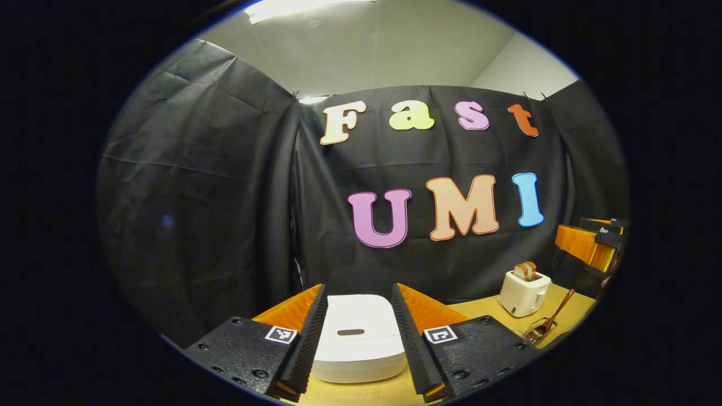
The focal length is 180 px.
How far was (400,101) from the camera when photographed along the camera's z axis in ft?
2.682

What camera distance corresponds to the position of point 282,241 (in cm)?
75.8

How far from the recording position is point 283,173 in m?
0.818

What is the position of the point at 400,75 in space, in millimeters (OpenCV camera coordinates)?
(282, -1021, 902)

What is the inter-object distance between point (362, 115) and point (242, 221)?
846 mm

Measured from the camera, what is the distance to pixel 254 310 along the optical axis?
49.5cm

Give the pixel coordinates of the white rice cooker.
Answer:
(359, 344)

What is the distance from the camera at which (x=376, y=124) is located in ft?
2.788

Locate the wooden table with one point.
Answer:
(479,309)

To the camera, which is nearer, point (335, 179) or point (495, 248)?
point (495, 248)

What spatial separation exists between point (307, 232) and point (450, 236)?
0.657 m

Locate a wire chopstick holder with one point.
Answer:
(532, 334)

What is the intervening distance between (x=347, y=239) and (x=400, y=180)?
15.31 inches

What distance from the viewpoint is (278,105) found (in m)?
0.793

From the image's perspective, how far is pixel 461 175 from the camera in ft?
2.225

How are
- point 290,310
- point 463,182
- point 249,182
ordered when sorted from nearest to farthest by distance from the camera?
point 290,310 → point 249,182 → point 463,182

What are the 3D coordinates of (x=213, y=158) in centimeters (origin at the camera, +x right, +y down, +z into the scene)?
(-47.7, -17.8, 42.5)

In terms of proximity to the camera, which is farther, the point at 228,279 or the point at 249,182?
the point at 249,182

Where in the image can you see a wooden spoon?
[551, 318]

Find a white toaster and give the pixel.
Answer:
[523,292]

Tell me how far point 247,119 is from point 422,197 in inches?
33.10

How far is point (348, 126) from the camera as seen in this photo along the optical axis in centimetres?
90.6
